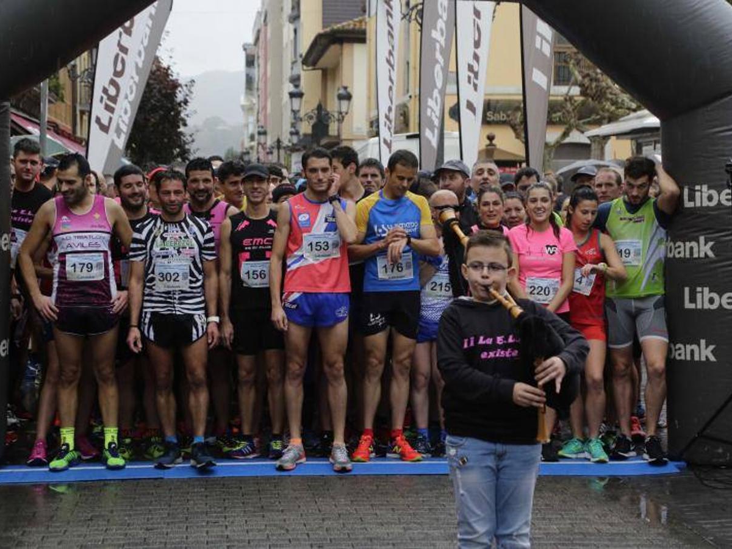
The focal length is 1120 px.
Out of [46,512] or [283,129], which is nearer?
[46,512]

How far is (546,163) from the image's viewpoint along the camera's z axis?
29163 mm

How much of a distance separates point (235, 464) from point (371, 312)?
1422 millimetres

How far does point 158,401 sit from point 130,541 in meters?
1.87

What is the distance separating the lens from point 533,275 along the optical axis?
26.3ft

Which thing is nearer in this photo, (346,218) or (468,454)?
(468,454)

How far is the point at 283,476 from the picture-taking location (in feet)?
24.5

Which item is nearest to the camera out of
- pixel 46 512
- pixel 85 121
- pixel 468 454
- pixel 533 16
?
pixel 468 454

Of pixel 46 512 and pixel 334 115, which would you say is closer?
pixel 46 512

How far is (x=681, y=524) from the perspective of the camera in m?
6.42

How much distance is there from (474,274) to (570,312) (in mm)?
3618

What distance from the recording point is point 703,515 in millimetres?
6607

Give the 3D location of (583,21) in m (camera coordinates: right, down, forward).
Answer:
(1.49, -1.73, 7.63)

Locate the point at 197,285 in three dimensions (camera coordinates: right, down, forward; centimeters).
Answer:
(-116, 8, 775)

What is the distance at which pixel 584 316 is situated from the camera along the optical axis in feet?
26.6

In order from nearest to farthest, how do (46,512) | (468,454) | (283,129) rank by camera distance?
(468,454), (46,512), (283,129)

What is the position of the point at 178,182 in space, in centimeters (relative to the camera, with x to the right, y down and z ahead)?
(-129, -64, 771)

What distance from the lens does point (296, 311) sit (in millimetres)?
7749

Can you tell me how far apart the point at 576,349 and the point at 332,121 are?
45.0 m

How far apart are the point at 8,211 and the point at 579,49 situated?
415 cm

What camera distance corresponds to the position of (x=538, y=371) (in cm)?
446

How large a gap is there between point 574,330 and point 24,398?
18.8ft

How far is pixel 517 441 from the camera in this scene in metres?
4.61
